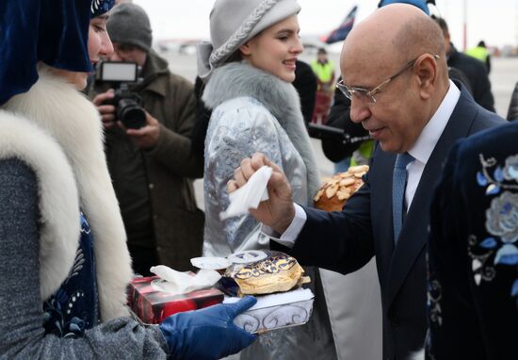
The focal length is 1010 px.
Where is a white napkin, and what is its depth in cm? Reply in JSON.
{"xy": [184, 280], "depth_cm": 176.3}
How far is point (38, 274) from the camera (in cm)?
144.2
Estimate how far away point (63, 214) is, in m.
1.47
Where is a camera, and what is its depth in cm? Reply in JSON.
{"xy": [123, 91], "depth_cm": 277.9}
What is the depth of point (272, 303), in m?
1.74
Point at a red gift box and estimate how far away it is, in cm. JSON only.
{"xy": [166, 301], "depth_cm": 167.3}
